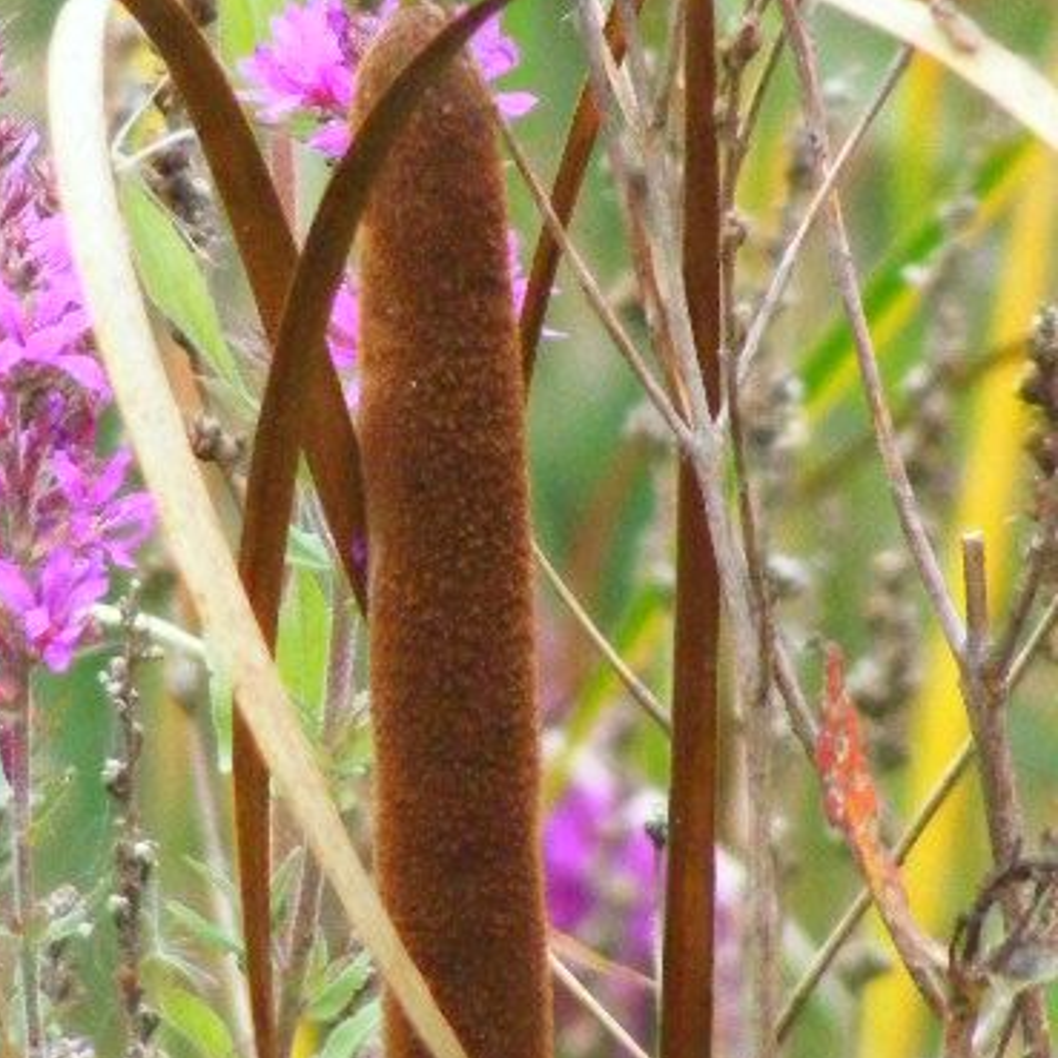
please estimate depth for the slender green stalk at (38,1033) 63.4 cm.
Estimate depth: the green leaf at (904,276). 91.9 cm.
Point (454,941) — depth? 54.2 cm.
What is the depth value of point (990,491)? 104.2 cm.
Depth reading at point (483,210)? 54.0 cm.
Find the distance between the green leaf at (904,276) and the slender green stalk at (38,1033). 33.5 cm.
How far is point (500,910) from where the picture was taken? 54.2 cm.
